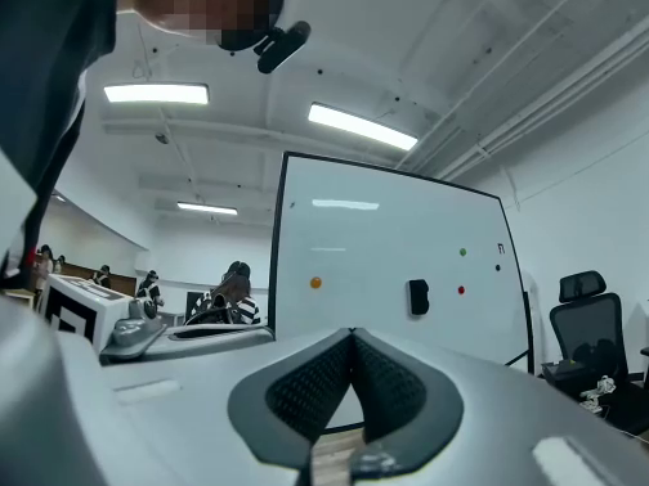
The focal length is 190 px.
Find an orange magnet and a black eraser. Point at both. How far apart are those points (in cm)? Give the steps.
Orange magnet: at (316, 284), depth ≈ 55.9 cm
Black eraser: at (417, 295), depth ≈ 61.4 cm
Offset across the image ≈ 33.1 cm
Depth offset = 61.4 - 55.9 = 5.5 cm
Total distance = sqrt(offset across the image^2 + depth offset^2) = sqrt(33.1^2 + 5.5^2) = 33.6 cm
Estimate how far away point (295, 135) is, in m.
2.851
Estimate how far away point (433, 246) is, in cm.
74.1
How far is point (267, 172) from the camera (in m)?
3.655
